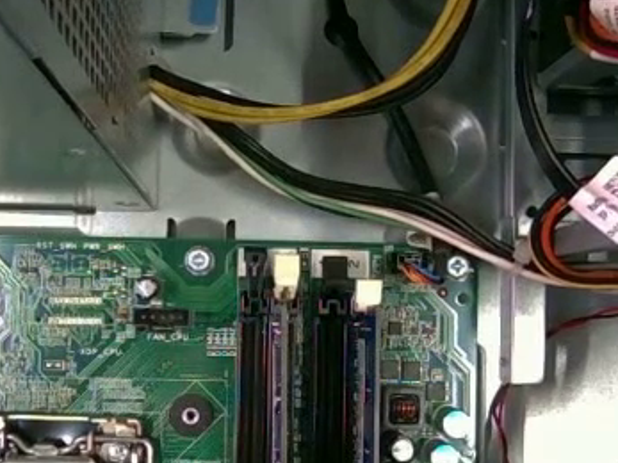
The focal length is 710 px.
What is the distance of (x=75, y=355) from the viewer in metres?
0.19

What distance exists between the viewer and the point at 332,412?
0.611 feet

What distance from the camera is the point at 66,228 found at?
0.20 meters

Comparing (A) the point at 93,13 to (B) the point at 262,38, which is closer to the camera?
(A) the point at 93,13

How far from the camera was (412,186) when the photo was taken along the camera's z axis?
0.704 ft

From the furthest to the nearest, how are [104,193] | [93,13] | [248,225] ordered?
[248,225] → [104,193] → [93,13]

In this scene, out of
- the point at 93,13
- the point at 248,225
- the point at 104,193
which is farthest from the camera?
the point at 248,225

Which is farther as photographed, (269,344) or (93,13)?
(269,344)

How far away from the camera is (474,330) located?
0.20m

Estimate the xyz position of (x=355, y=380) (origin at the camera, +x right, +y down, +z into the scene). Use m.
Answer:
(0.012, 0.039, 0.185)

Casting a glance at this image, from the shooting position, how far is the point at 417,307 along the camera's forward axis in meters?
0.20

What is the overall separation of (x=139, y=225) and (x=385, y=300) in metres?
0.07

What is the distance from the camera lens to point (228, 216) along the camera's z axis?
0.21 m

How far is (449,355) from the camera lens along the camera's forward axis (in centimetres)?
20.2

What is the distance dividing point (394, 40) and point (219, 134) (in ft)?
0.22

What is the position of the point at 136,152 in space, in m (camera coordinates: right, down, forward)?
(-0.040, -0.018, 0.165)

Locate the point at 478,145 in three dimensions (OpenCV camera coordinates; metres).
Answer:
(0.050, -0.025, 0.219)

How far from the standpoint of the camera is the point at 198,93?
0.18 meters

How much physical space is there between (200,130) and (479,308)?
0.10 m

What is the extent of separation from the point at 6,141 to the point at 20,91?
3.3 cm

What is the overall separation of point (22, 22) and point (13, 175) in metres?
0.09
